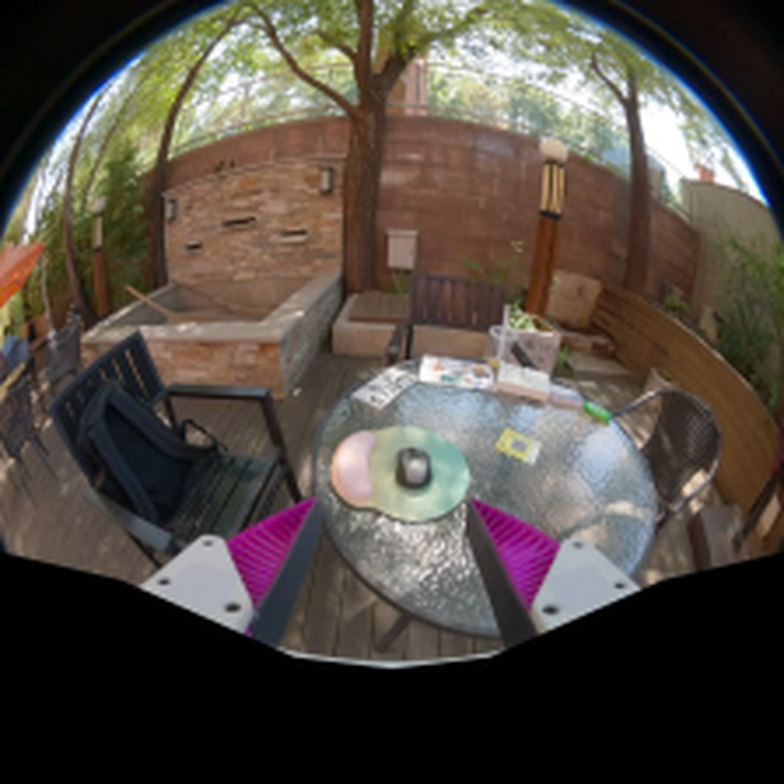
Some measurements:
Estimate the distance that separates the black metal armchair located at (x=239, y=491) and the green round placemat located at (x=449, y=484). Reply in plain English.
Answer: Straight-line distance, the black metal armchair located at (x=239, y=491) to the green round placemat located at (x=449, y=484): 0.661 meters.
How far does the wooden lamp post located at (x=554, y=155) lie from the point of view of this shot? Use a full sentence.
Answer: Relative to the camera, the wooden lamp post located at (x=554, y=155) sits at a depth of 1.578 meters.
